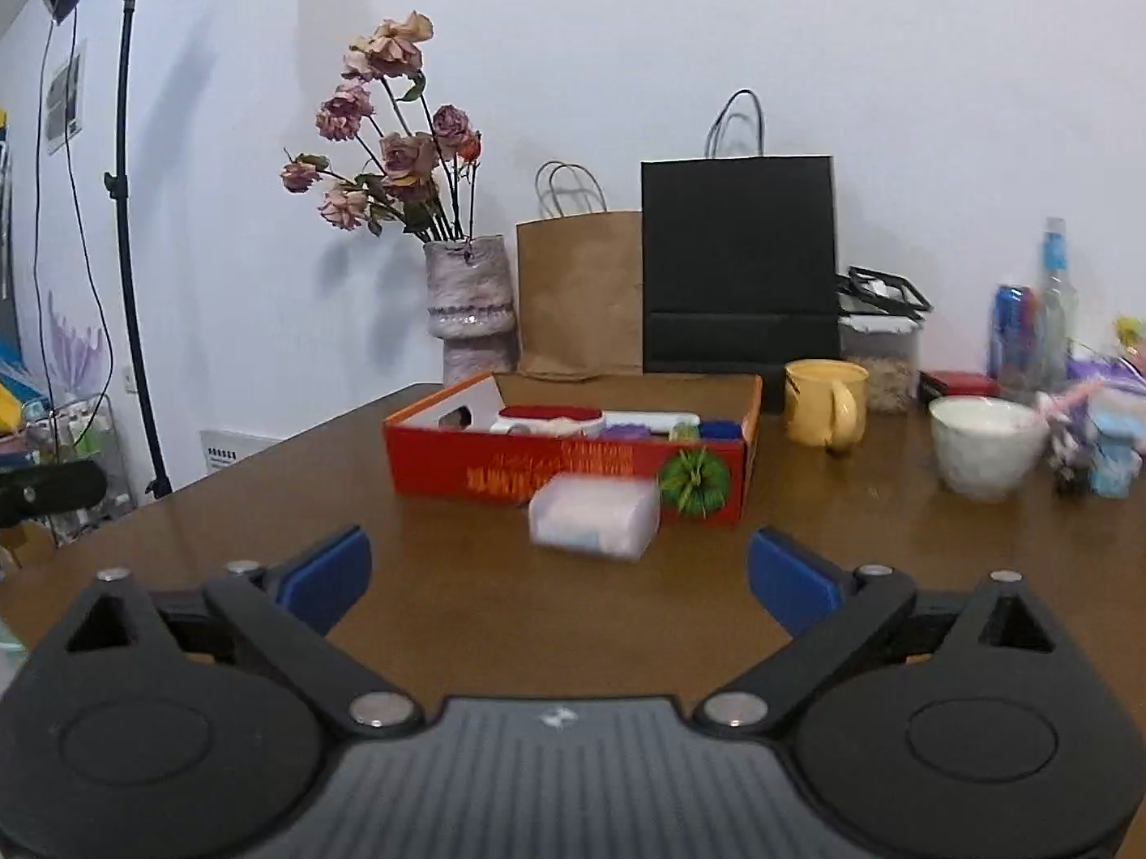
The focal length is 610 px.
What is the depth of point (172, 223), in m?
1.253
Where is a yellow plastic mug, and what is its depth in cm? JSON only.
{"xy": [823, 392], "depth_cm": 58.4}
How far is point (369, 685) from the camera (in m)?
0.060
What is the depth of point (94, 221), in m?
1.423
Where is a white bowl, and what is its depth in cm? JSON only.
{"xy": [989, 443], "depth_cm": 40.6}
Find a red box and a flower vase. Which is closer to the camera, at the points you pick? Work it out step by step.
Red box: pixel (440, 443), depth: about 51.9 cm
Flower vase: pixel (468, 275), depth: about 85.0 cm
Comparison: 51.9 < 85.0
Closer: red box
